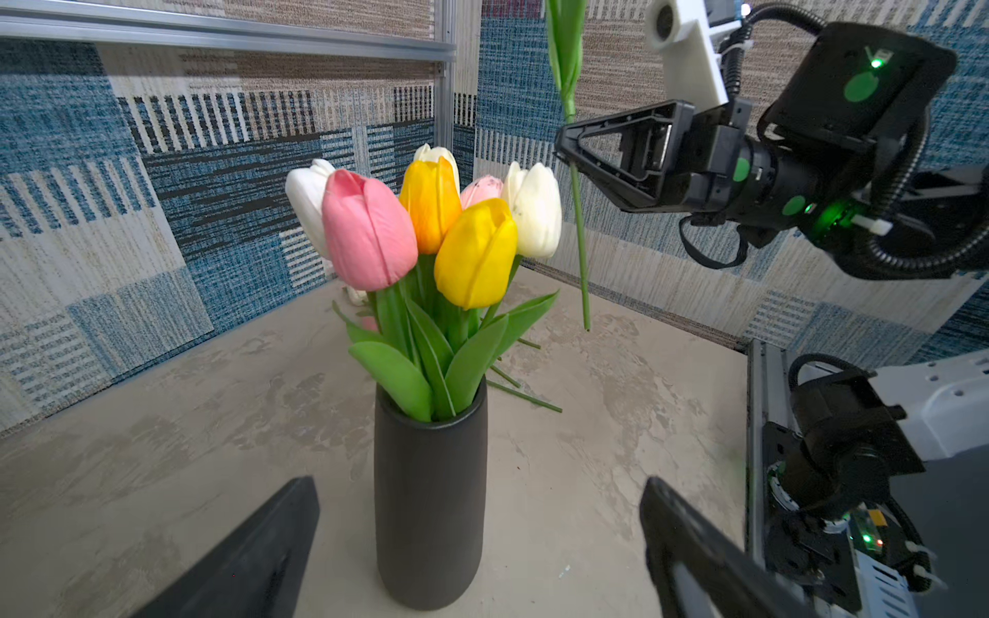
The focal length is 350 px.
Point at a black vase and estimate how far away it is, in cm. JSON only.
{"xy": [430, 458], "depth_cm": 20.1}
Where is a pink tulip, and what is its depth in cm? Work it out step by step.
Location: (369, 230)
Opposite edges: (325, 236), (411, 220)
Apparent size = √((411 - 325)² + (236 - 220)²) = 87 px
Actual size ≈ 3.3 cm
Depth = focal length × actual size / apparent size = 350 × 3.3 / 87 = 13.3 cm
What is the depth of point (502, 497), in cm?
37.9
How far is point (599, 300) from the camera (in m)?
0.706
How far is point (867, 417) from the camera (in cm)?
30.6
